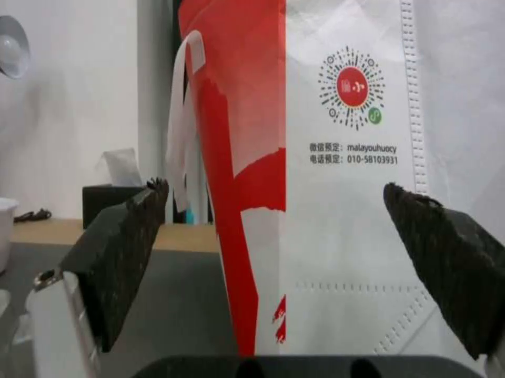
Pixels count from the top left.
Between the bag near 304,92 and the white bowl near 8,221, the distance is 52.9 centimetres.
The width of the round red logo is 2.2 centimetres.
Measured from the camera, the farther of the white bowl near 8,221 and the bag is the white bowl.
